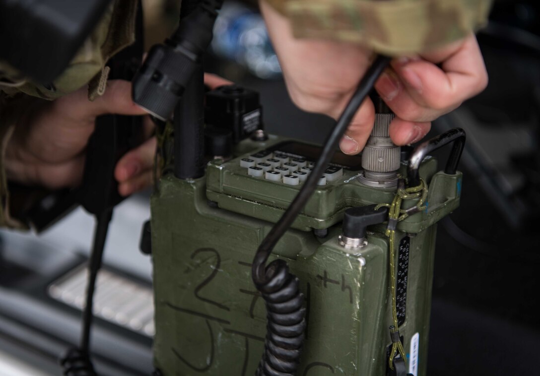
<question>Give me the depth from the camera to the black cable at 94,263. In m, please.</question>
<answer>0.714 meters</answer>
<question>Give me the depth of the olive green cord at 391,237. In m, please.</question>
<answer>0.528 meters</answer>
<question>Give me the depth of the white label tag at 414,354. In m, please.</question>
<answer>0.585 meters</answer>
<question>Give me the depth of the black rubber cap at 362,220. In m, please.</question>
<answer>0.520 meters</answer>
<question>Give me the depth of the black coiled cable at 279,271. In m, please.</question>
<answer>0.517 meters</answer>
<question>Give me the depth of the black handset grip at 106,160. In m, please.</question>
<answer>0.690 meters</answer>
